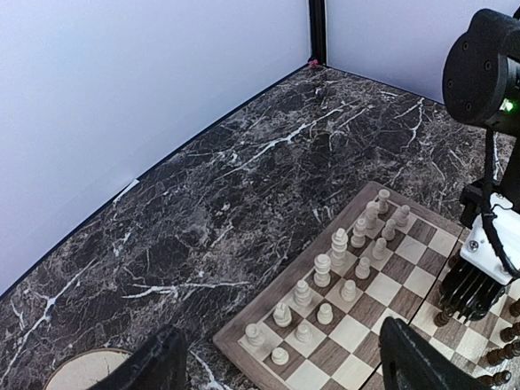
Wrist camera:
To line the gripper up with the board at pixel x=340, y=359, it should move 5.7 cm to the right and 17.1 cm down.
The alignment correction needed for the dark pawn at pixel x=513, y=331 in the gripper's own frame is 23.1 cm to the right and 13.7 cm down.
